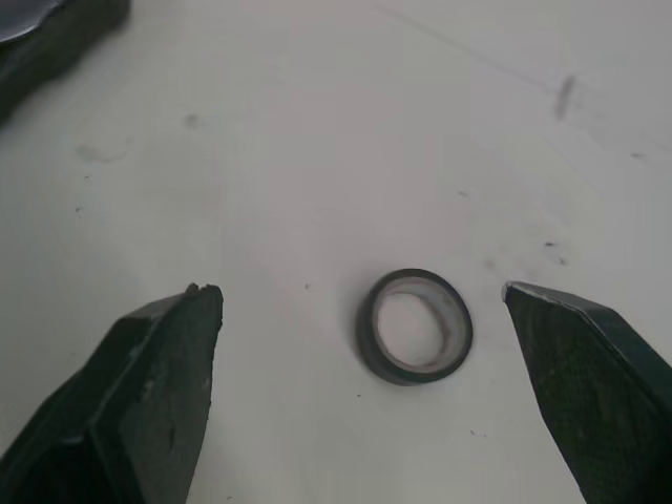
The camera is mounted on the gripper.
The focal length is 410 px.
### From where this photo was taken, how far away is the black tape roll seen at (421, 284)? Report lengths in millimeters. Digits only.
190

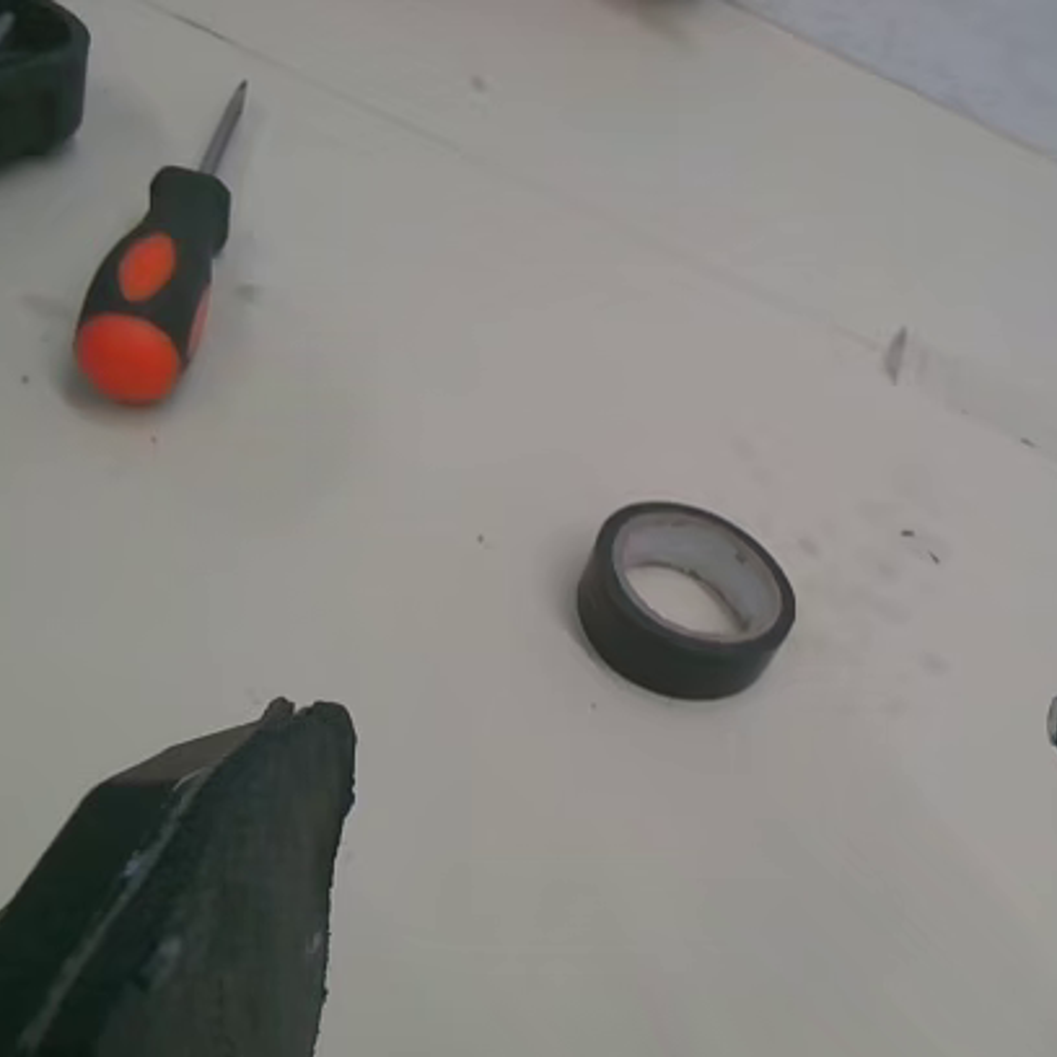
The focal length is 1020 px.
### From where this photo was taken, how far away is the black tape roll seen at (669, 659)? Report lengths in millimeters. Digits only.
219

